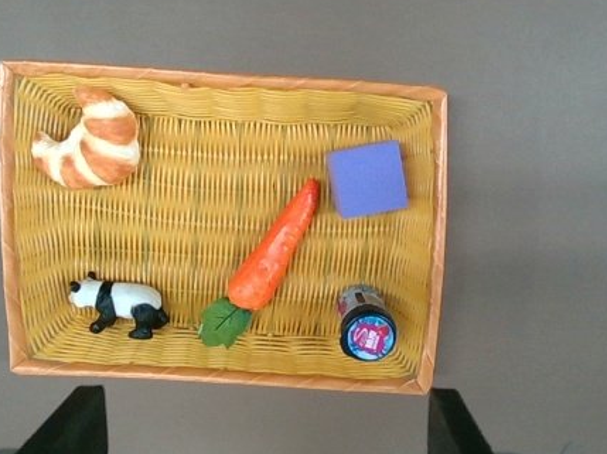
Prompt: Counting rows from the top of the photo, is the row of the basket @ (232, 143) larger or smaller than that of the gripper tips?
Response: smaller

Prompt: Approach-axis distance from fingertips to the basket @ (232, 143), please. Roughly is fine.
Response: 15 in

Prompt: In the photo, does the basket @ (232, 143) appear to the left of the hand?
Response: yes

